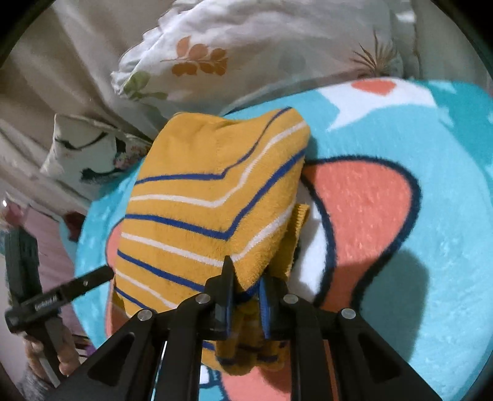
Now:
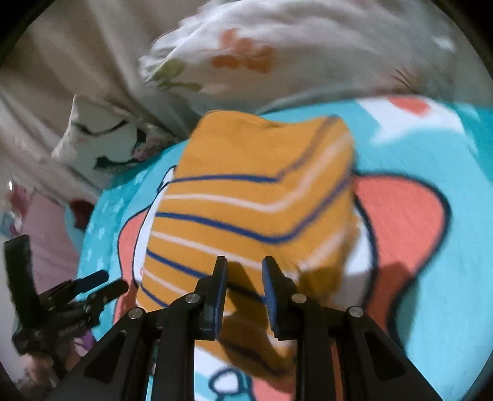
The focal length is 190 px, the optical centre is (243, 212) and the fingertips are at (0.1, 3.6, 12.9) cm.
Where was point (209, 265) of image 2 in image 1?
[165, 261]
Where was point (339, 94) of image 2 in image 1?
[301, 86]
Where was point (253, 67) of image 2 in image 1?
[209, 71]
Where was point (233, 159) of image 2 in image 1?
[187, 161]
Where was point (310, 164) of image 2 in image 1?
[252, 157]
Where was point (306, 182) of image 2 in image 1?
[245, 175]
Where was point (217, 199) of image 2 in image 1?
[169, 197]
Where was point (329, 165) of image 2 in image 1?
[269, 155]
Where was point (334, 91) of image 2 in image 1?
[295, 83]
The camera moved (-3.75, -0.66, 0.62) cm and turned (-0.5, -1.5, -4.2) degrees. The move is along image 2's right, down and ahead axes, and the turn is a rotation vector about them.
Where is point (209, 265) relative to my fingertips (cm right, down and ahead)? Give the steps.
In image 1: (165, 261)
Lens distortion: too large to triangulate
Depth ≈ 13.6 cm
Right of the camera ≈ -2.6 cm
Down from the camera ≈ 3.9 cm
From the fingertips = (right, down, depth) - fingertips = (-2.6, 3.9, 13.6) - (0.1, 3.6, 12.9) = (-2.7, 0.3, 0.7) cm
Would the fingertips close on that exact spot? maybe
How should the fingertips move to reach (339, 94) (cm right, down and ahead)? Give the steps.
In image 1: (301, 86)
Lens distortion: too large to triangulate
Depth ≈ 19.5 cm
Right of the camera ≈ 12.9 cm
Down from the camera ≈ -15.8 cm
From the fingertips = (right, down, depth) - fingertips = (12.9, -15.8, 19.5) - (0.1, 3.6, 12.9) = (12.8, -19.4, 6.6) cm
Would the fingertips close on that exact spot? no
